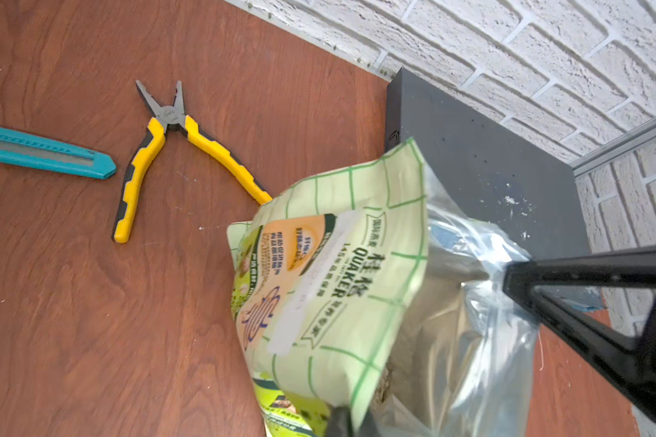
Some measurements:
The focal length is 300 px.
lateral gap from the fingertips to the teal cutter at 9,148: 11 in left
forward TCP travel left to the teal cutter at 9,148: 8 in
the yellow-black cutter at 169,115 L/R of the fingertips: left
forward reach from the gripper tips to the yellow-black cutter at 169,115: 11 in
